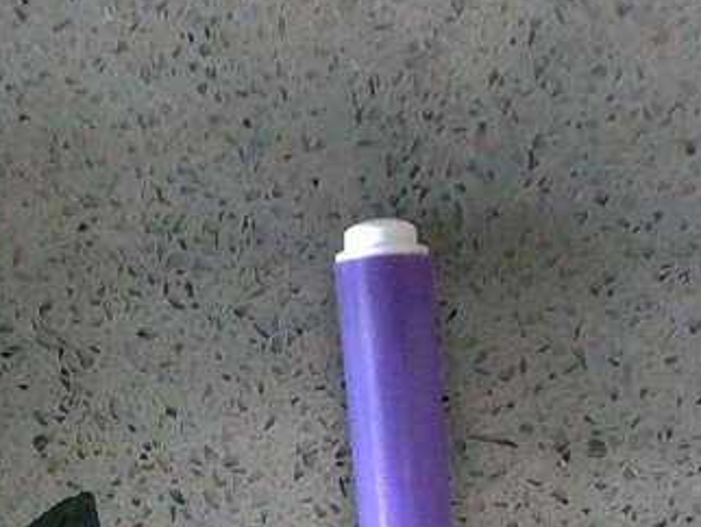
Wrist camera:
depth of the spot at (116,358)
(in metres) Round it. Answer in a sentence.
The estimated depth of the spot at (116,358) from the camera is 0.15 m.
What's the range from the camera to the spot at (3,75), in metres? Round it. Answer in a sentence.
In this image, the depth of the spot at (3,75) is roughly 0.15 m.
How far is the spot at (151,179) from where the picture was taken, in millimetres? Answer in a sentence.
The camera is separated from the spot at (151,179) by 151 mm.
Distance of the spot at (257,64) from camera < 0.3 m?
Yes
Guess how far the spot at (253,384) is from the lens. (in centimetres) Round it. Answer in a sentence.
From where the picture was taken, the spot at (253,384) is about 15 cm away.
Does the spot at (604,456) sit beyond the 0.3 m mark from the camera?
No
